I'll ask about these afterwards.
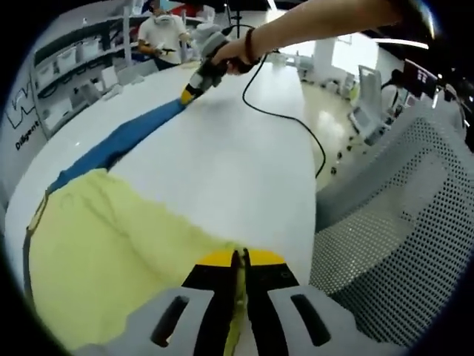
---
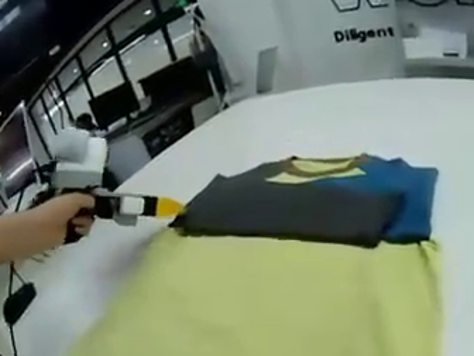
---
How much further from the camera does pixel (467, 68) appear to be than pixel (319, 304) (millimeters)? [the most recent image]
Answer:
1302
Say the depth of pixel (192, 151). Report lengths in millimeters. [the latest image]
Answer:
804
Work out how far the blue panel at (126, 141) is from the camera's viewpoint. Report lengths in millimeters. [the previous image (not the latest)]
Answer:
233
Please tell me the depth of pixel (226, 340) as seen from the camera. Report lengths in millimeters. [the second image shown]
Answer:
219
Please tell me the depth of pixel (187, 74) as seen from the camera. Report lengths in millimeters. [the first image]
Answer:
711
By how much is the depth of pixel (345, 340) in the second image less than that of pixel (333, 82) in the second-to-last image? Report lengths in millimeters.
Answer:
3510
